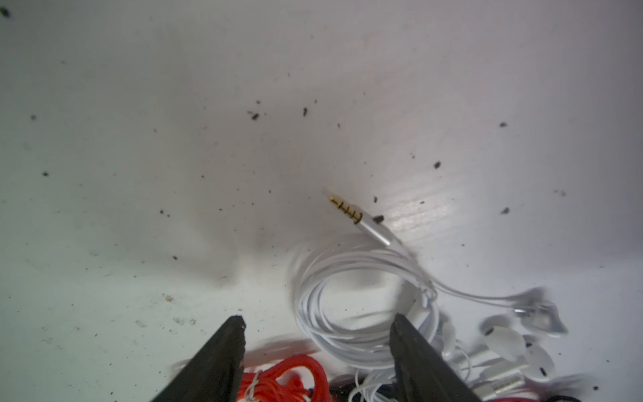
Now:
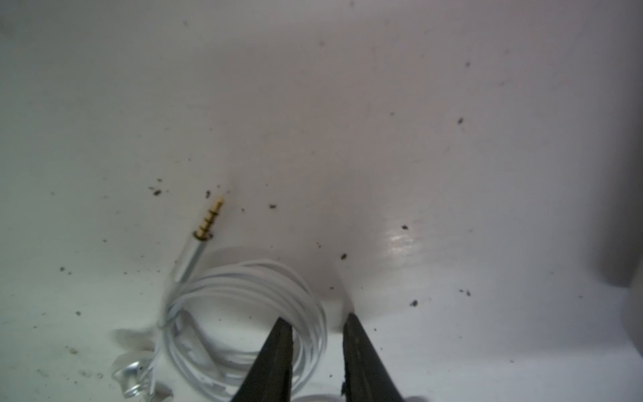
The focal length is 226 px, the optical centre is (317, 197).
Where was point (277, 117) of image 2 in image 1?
[377, 19]
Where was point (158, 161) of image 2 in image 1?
[263, 83]
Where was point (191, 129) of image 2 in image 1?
[295, 43]
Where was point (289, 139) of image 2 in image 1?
[387, 42]
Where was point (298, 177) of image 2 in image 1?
[394, 82]
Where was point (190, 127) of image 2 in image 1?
[294, 42]
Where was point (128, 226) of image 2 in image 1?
[230, 156]
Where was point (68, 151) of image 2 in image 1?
[180, 83]
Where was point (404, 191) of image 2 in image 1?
[496, 83]
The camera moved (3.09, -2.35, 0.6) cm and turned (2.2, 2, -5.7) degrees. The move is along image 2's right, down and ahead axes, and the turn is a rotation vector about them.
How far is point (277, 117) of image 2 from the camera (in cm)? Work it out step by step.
In image 1: (377, 19)
Lens distortion: small, but non-square pixels can throw off triangulation
Estimated depth ≈ 6.2 cm
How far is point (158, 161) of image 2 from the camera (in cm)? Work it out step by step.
In image 1: (263, 83)
Lens distortion: small, but non-square pixels can throw off triangulation
Estimated depth ≈ 6.8 cm
